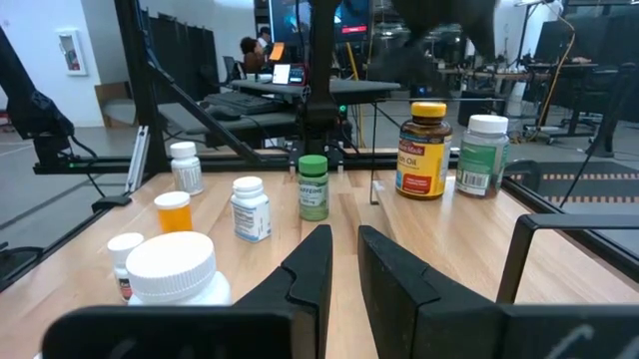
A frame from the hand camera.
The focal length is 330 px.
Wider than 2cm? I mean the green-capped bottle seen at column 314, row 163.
Yes
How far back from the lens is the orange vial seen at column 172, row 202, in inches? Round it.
Around 17in
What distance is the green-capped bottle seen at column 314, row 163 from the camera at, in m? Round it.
Around 0.49m
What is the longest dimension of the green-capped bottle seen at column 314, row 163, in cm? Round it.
Around 10cm
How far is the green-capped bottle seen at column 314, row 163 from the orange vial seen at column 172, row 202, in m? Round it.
Around 0.20m
